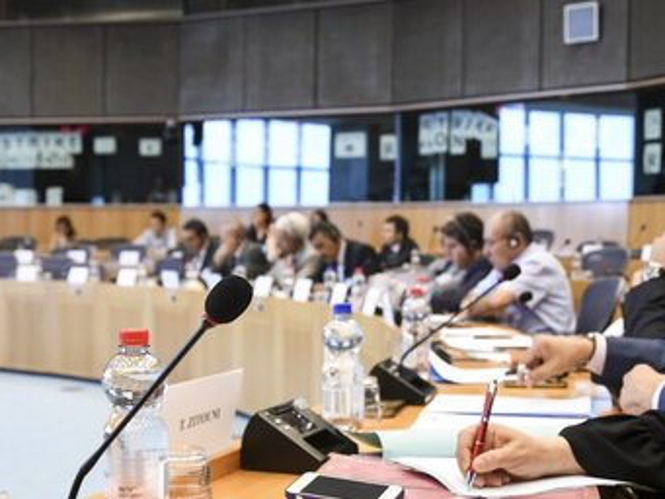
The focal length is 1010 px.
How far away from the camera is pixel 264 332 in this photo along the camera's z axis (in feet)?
19.4

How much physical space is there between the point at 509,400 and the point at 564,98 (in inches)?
326

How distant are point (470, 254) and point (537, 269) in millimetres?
1036

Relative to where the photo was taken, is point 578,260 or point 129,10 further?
point 129,10

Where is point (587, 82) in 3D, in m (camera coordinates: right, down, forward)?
(2.47, -1.60, 9.77)

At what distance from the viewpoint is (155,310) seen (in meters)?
7.01

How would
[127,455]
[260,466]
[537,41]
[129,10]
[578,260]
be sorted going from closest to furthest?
[127,455]
[260,466]
[578,260]
[537,41]
[129,10]

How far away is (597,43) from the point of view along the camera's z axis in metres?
9.73

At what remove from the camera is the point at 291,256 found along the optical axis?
7.16 m

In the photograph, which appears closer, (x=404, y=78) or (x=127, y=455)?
(x=127, y=455)

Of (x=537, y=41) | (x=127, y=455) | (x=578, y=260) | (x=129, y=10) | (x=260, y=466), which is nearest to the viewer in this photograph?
(x=127, y=455)

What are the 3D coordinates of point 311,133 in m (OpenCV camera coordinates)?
(-0.24, -1.36, 12.07)

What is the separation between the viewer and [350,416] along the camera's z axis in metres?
2.13

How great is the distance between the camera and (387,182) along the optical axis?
1154cm

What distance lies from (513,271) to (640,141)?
23.2ft

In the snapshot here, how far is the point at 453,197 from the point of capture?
36.0 ft

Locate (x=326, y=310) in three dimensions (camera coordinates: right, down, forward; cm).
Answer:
(-3, 31, 514)

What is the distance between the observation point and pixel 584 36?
9779mm

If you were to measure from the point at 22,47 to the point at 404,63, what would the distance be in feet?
17.2

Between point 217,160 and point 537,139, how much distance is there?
4.18 m

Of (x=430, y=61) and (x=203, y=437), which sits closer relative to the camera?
(x=203, y=437)

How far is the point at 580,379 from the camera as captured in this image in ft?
9.19

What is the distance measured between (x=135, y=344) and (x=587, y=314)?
3.20m
